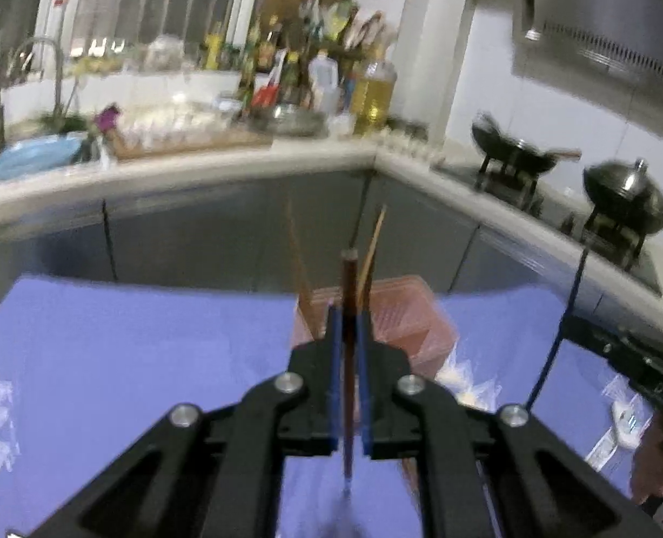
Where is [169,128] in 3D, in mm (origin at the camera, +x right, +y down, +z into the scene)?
(-364, -302, 628)

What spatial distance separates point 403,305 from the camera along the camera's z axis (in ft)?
1.29

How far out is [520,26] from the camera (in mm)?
767

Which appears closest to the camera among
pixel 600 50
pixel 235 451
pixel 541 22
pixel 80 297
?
pixel 235 451

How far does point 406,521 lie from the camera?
0.821ft

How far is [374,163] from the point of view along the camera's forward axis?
96.0cm

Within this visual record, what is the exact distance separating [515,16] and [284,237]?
1.09 meters

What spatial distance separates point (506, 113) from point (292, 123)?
2.738 feet

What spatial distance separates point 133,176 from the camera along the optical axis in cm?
51.9

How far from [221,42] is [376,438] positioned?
50.46 inches

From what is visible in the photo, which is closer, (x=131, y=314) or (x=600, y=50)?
(x=131, y=314)

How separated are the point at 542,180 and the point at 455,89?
0.52m

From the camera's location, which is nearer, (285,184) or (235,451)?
(235,451)

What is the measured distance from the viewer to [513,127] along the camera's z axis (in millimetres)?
1068

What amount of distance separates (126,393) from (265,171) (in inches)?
22.36

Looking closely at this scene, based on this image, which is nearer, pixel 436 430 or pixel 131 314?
pixel 436 430

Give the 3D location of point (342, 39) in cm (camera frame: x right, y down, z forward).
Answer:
(3.2, -86.3, 104.2)

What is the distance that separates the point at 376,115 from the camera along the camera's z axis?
1115 millimetres

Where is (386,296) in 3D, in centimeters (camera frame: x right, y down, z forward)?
(6.2, 3.2, 37.5)

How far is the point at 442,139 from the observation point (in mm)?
1291

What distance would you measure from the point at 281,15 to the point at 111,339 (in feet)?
4.14

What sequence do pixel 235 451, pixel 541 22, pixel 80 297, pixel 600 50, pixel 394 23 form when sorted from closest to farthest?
pixel 235 451, pixel 80 297, pixel 600 50, pixel 541 22, pixel 394 23

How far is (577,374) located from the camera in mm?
448
